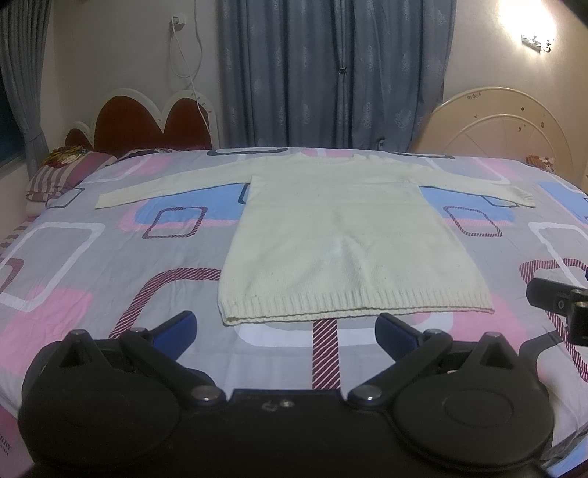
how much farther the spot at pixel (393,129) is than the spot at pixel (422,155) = 64 cm.
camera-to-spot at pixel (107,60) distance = 126 cm.
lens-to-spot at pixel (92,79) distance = 132 cm.
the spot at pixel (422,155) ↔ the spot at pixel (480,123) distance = 118 cm.
